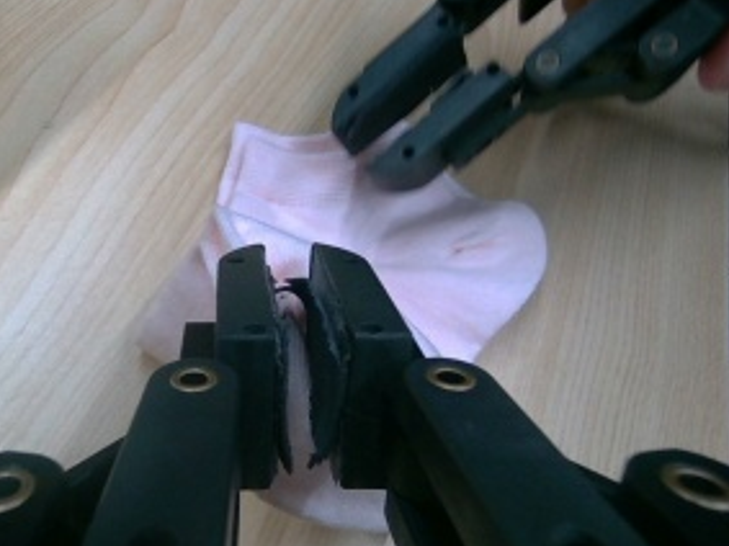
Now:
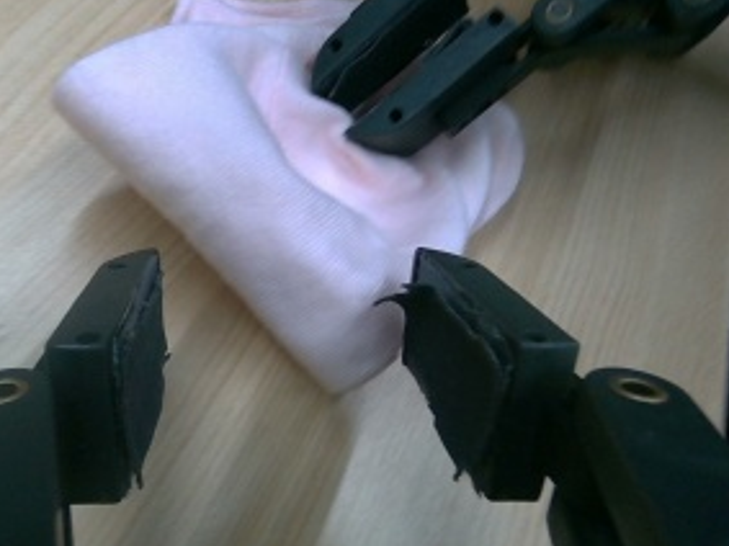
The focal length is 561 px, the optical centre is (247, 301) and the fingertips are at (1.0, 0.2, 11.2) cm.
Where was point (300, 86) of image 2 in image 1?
[335, 189]
